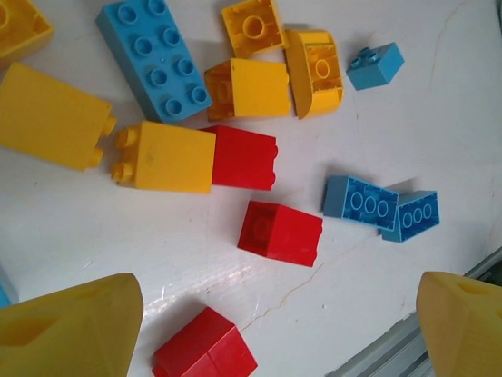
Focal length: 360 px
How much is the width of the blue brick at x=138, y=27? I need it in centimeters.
3.5 cm
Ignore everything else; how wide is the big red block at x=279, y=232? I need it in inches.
1.2 in
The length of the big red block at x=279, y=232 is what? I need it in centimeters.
4.8 cm
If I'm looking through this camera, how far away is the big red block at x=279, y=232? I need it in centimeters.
20.8 cm
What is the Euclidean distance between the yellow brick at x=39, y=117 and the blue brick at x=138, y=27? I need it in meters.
0.065 m
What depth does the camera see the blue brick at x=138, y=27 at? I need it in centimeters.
17.5 cm
